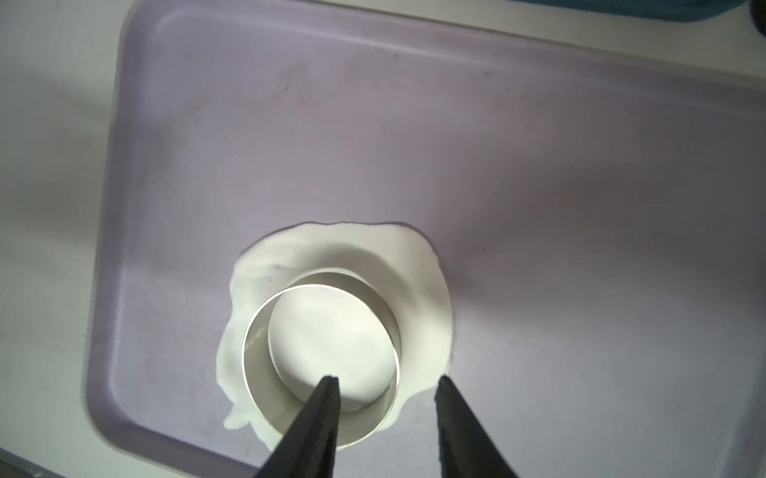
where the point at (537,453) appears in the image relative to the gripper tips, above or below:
below
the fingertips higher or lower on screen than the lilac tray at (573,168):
lower
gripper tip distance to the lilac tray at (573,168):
0.137 meters
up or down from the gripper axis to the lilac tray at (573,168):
up
